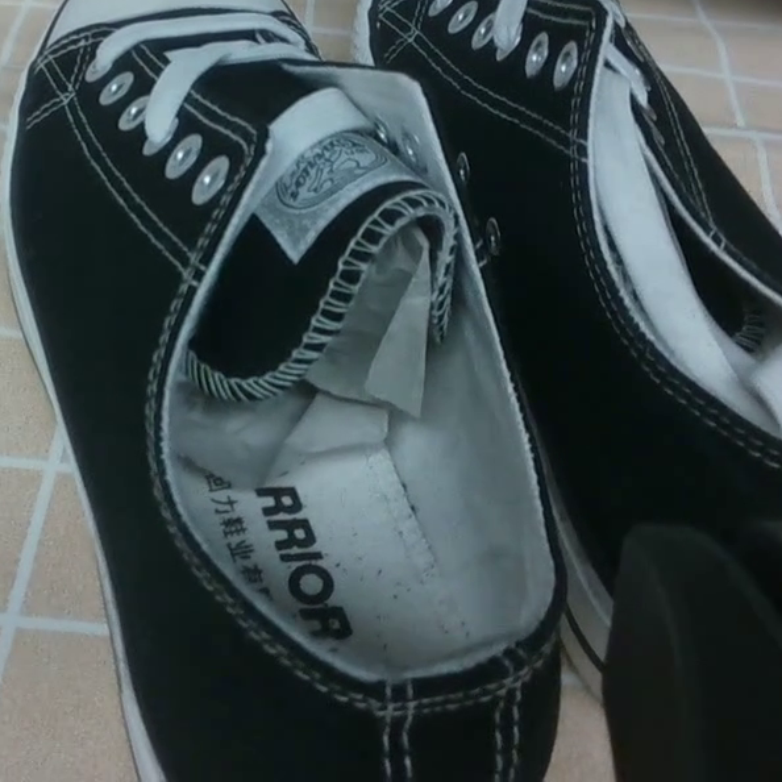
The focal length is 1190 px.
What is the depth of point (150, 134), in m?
0.246
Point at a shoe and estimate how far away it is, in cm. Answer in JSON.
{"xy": [249, 296], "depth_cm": 21.3}
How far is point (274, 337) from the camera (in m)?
0.213
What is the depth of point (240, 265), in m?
0.215
